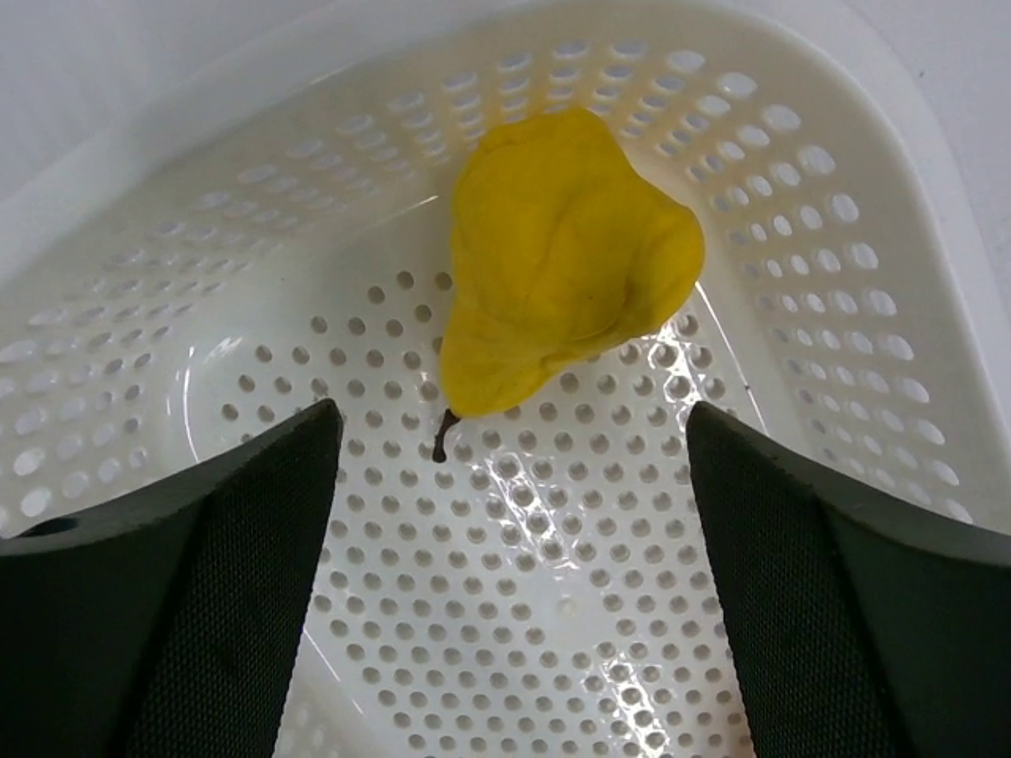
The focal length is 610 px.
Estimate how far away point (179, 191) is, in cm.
12.5
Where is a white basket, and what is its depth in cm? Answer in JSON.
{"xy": [514, 599], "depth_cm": 23.8}
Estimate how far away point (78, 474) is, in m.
0.17
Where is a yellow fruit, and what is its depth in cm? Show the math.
Position in the image: (577, 256)
Edges: (481, 140), (594, 353)
Apparent span = √((594 − 481)² + (353 − 140)²) = 241 px
Physical span ≈ 6.4 cm
Depth = focal length × physical span / apparent span = 610 × 6.4 / 241 = 16.2 cm
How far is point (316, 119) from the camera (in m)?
0.12
